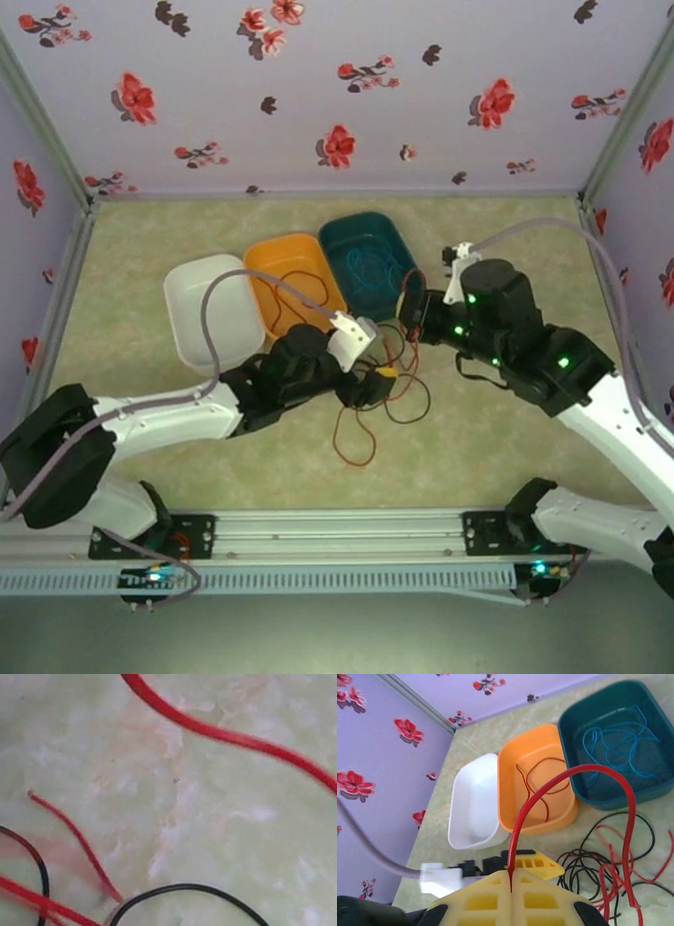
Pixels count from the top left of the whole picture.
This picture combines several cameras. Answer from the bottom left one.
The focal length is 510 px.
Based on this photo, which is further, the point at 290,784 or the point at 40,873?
the point at 290,784

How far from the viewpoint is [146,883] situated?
27.9 cm

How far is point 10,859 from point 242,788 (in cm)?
14.3

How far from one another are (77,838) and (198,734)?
11.1cm

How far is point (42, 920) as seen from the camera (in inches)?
10.28

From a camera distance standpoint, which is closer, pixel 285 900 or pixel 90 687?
pixel 285 900

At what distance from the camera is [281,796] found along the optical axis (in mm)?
323

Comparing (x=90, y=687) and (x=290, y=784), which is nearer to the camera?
(x=290, y=784)

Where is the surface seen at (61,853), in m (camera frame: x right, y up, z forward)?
(-0.058, -0.029, 0.283)

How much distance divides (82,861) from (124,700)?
0.128 m

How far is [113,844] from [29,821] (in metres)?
0.050

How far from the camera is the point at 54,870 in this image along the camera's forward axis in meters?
0.277

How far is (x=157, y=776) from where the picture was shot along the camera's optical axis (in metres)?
0.321

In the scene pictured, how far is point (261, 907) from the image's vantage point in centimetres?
27.9

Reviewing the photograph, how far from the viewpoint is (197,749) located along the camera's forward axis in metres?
0.337

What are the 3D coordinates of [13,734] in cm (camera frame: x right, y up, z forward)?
(-9.9, 4.2, 32.6)

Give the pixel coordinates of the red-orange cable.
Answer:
[251,746]

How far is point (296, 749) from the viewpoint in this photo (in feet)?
1.139
